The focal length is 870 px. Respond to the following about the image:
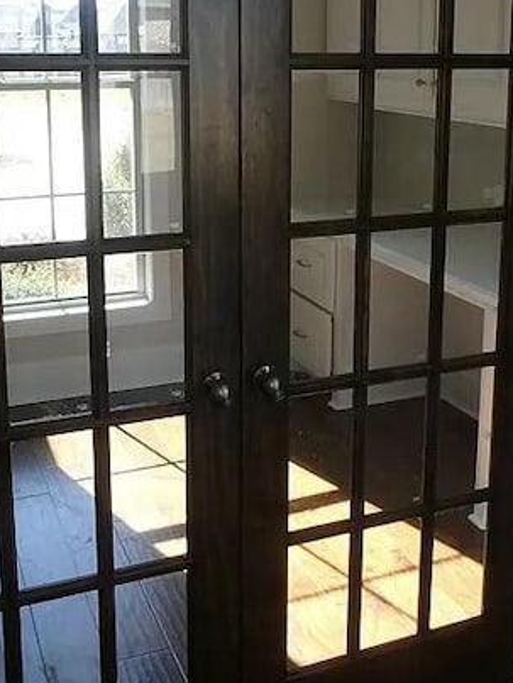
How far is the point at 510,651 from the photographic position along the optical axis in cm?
229

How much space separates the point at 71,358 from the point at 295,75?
2.30 ft

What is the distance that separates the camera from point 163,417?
1.77 metres

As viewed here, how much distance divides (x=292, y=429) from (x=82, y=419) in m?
0.45

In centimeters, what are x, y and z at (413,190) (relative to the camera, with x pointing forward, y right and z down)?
(185, 34, -33)

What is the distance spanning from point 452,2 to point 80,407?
1117 mm

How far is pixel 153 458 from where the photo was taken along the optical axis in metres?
1.80

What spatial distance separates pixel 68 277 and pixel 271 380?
465mm

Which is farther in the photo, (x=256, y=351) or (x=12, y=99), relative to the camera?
(x=256, y=351)

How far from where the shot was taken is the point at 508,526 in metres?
2.19

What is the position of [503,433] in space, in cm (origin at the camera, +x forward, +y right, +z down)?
(210, 58, 21)

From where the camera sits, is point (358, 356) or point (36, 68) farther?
point (358, 356)

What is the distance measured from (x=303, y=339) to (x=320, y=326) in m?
0.05

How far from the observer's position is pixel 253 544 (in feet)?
6.32

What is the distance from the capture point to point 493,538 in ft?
7.16

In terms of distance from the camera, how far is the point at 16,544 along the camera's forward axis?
175cm

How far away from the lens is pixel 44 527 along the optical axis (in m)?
1.76

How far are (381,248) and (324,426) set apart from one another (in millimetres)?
405

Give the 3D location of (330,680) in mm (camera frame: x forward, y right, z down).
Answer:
(2104, 169, 749)

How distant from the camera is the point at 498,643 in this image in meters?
2.27
